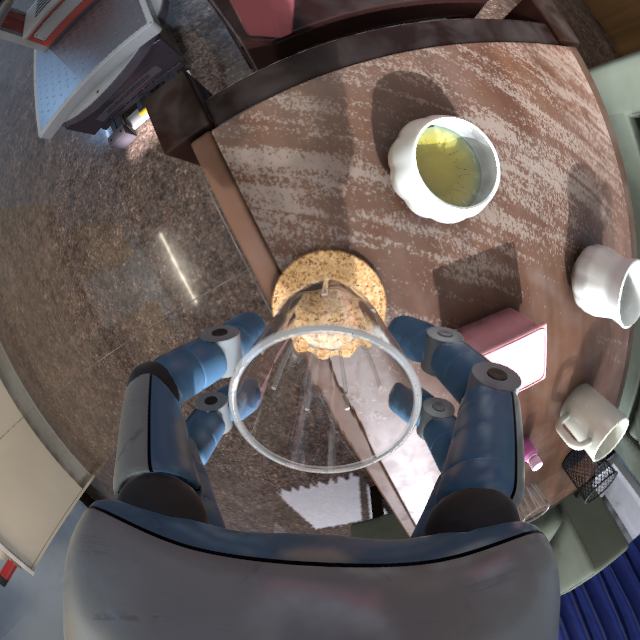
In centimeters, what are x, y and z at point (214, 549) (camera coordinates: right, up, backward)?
(-1.4, -3.0, -2.5)

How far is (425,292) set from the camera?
0.233 meters

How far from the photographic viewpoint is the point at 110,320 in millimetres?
777

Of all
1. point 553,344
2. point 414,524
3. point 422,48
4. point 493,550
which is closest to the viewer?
point 493,550

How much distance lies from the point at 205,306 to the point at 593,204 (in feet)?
2.817

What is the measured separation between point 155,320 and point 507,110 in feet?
3.108

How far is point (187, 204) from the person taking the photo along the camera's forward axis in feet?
2.103

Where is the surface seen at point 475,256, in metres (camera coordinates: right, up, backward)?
(0.141, 0.058, -0.218)

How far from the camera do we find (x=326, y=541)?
1.19 inches

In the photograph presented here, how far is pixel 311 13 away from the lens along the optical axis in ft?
0.564

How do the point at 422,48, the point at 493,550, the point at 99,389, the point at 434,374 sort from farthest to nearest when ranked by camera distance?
1. the point at 99,389
2. the point at 422,48
3. the point at 434,374
4. the point at 493,550

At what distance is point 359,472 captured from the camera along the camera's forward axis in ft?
3.158

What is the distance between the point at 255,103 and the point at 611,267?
362mm

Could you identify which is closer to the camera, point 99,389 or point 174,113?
point 174,113

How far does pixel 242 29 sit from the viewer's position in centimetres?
18.1

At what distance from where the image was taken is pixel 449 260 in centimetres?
22.1

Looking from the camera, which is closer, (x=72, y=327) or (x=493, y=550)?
(x=493, y=550)

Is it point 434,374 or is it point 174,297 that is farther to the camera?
point 174,297

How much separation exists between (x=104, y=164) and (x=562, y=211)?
1.092 metres

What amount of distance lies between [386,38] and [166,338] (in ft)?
2.958

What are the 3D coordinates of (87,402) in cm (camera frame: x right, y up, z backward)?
(-111.4, -39.5, -94.3)

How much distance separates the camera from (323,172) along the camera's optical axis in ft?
0.660

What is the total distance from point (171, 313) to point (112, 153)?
570mm
